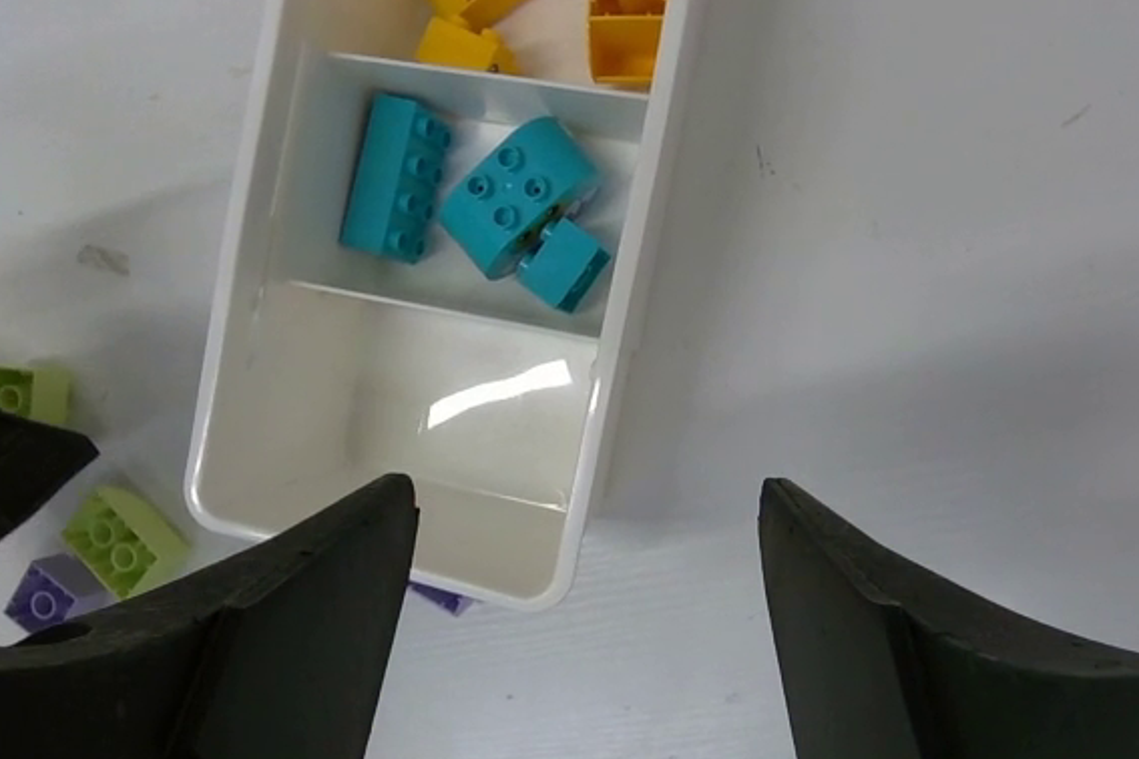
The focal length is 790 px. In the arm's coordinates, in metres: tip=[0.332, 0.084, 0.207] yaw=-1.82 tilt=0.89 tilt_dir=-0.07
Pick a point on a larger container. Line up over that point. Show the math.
Larger container: pixel (358, 368)
Spot straight below the gripper: (697, 440)
Offset right in the picture ≈ -0.152 m
Offset up in the picture ≈ 0.030 m
Picture right, in the arm's axes = (cos(yaw), sin(yaw)) = (cos(-1.82), sin(-1.82)) = (-0.247, -0.969)
Picture up, in the arm's axes = (-sin(yaw), cos(yaw)) = (0.969, -0.247)
Move = offset right × picture right + offset up × picture up = -0.152 × (-0.247, -0.969) + 0.030 × (0.969, -0.247) = (0.067, 0.140) m
New position = tip + move = (0.332, 0.084) + (0.067, 0.140) = (0.399, 0.224) m
Length of the move = √(0.067² + 0.140²) = 0.155 m
Already lined up (within 0.02 m)? 0.155 ≥ 0.02, so no
